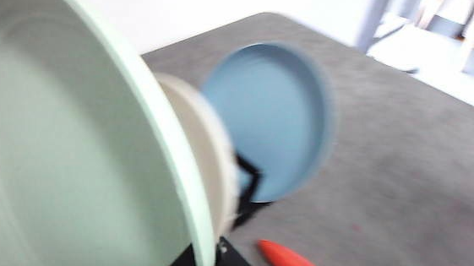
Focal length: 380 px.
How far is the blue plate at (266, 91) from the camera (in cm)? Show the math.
Physical span ~ 19.2 cm
Opposite edges: (245, 47), (305, 181)
Apparent span = sqrt((305 - 245)**2 + (181 - 47)**2) = 147 px
Distance from the camera = focal length * physical span / apparent span = 380 * 19.2 / 147 = 49.6 cm
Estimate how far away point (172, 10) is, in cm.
76.8
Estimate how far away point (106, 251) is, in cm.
17.9
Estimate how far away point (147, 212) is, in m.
0.155
